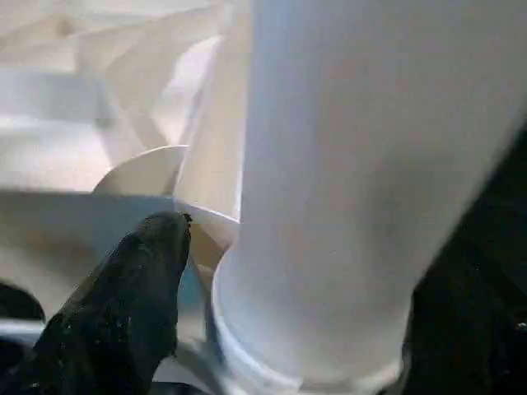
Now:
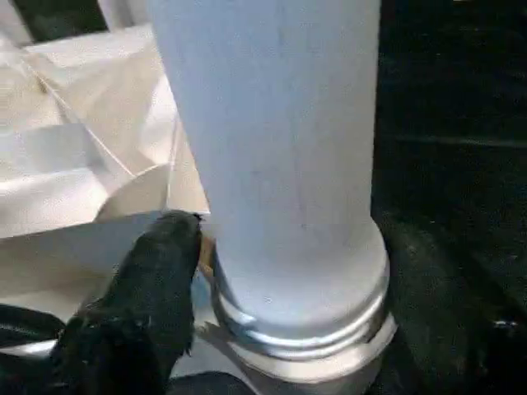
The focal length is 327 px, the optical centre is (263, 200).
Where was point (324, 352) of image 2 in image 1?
out of view
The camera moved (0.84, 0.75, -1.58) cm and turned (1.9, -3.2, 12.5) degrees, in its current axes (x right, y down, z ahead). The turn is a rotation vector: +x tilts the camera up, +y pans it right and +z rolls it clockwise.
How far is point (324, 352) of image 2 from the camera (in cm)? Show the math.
Same point in image 1: out of view, so can't triangulate
Depth by eye ≈ 8.0 cm
